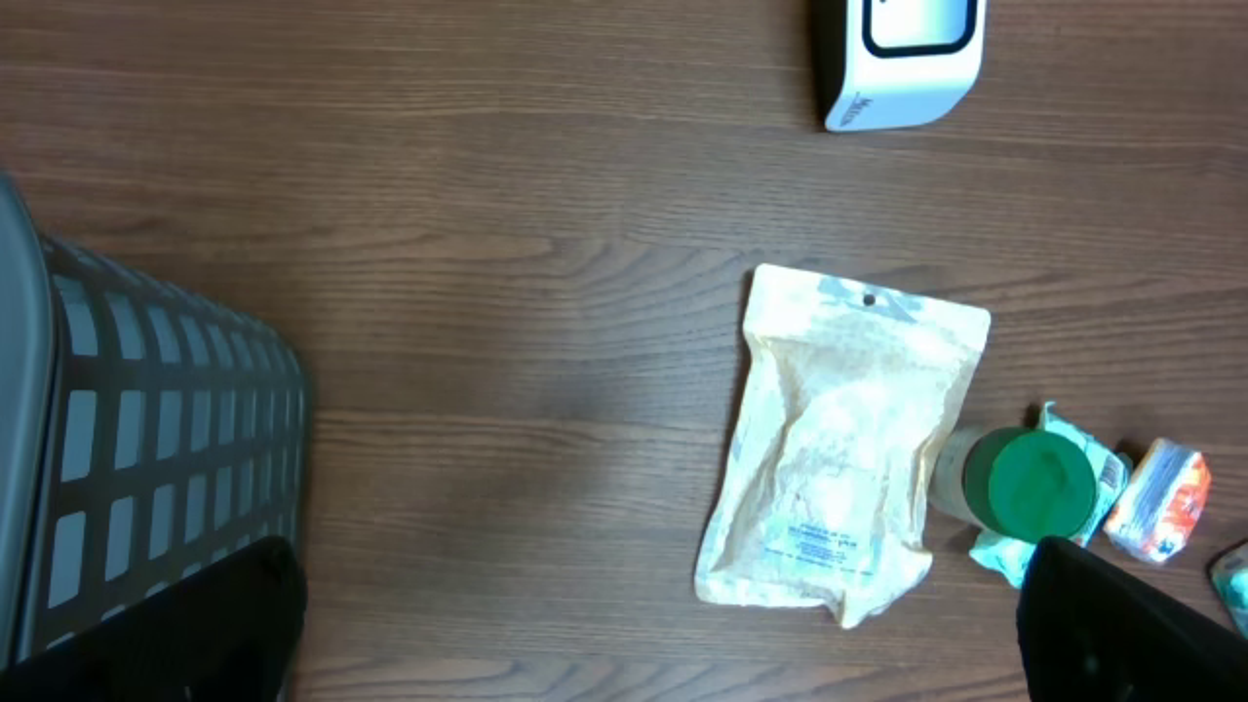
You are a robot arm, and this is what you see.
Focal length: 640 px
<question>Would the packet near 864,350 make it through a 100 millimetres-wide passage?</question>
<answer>No</answer>
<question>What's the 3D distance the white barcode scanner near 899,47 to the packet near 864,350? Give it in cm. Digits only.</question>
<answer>18.9</answer>
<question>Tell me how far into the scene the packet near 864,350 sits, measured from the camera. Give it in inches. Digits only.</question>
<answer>16.5</answer>
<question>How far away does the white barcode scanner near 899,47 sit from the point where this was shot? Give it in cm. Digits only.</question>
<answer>38.5</answer>
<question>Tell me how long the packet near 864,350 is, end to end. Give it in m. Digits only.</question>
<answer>0.216</answer>
